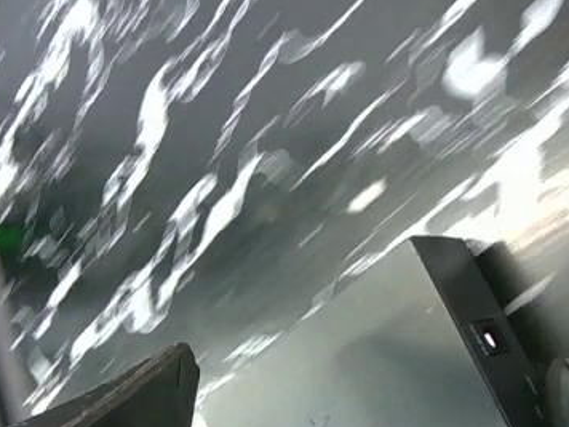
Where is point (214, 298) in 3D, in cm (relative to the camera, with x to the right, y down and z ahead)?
(-2.6, 3.2, 24.0)

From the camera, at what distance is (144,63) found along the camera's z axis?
282 millimetres

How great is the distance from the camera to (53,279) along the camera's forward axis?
336 millimetres

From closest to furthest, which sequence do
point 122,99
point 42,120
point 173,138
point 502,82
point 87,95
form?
point 502,82, point 173,138, point 122,99, point 87,95, point 42,120

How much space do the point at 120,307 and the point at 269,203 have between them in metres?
0.106

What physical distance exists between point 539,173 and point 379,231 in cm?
5.2

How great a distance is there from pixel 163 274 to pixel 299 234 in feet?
0.262

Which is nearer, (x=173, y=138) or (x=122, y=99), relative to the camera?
(x=173, y=138)

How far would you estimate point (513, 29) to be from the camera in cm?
15.8

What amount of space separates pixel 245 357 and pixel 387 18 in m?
0.123

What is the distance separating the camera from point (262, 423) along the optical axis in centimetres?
18.1

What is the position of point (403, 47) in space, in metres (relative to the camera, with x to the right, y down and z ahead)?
(0.035, -0.048, 0.184)

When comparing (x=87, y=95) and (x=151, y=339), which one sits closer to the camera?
(x=151, y=339)

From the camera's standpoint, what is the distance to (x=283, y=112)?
8.60 inches

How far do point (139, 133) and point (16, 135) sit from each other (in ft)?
0.406

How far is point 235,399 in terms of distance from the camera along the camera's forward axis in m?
0.190

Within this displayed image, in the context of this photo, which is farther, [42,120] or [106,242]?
[42,120]

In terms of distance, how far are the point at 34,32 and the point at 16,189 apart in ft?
0.274

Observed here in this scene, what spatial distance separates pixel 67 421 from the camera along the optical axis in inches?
4.02

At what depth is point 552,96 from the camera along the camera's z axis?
150 millimetres

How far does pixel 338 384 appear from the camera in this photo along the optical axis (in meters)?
0.162

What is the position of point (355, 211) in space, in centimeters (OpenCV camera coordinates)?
(2.2, 0.0, 19.2)

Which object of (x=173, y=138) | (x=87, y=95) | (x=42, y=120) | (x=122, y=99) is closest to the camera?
(x=173, y=138)
